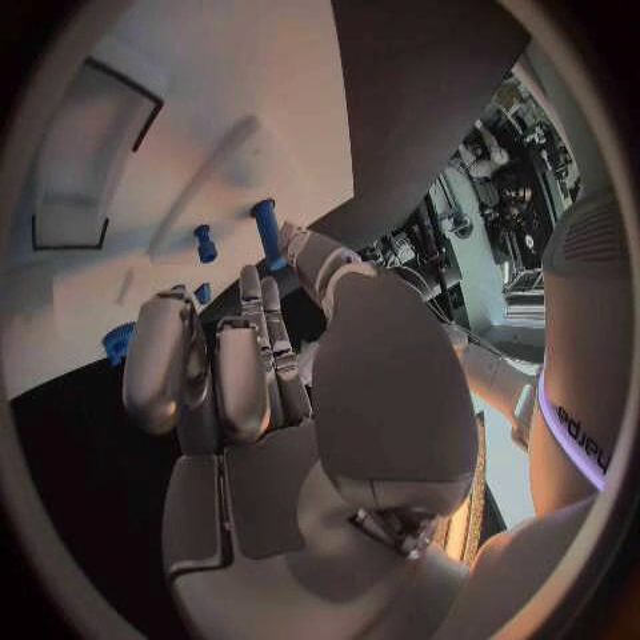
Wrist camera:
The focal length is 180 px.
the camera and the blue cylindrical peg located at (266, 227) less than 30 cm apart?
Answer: yes
